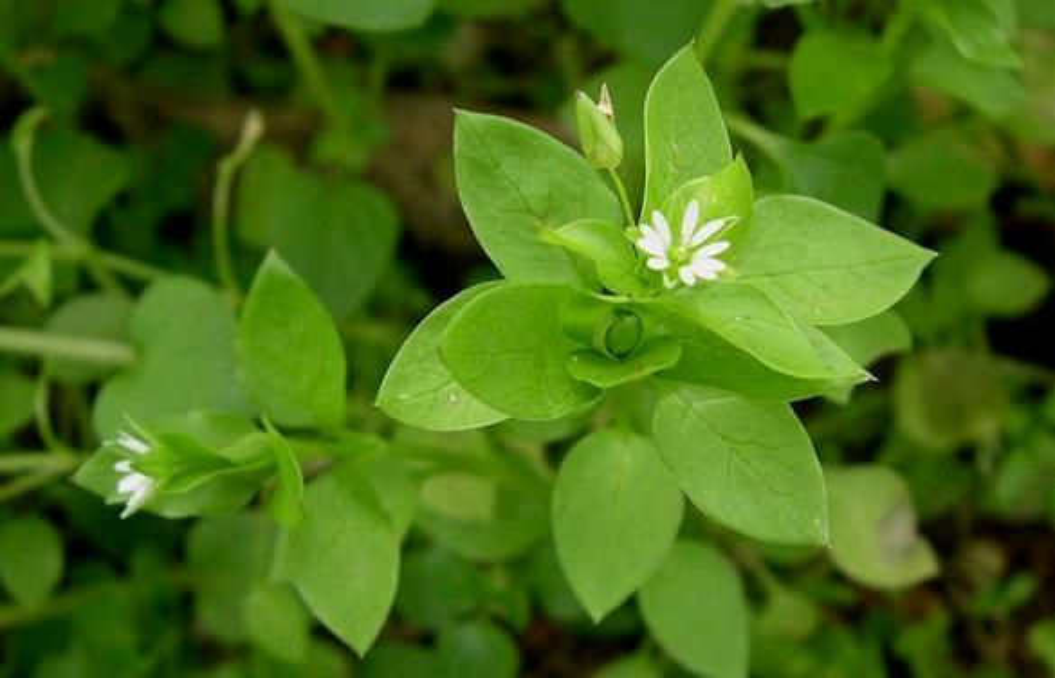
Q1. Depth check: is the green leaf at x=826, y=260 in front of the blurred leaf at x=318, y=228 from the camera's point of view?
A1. yes

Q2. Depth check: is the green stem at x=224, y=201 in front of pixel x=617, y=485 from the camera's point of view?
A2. no

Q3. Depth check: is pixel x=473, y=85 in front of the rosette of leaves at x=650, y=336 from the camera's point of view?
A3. no

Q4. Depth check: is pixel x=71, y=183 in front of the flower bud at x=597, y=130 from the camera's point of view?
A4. no

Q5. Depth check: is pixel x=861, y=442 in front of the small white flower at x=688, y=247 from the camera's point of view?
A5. no

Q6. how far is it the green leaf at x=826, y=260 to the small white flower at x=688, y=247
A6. 1.6 cm or so.

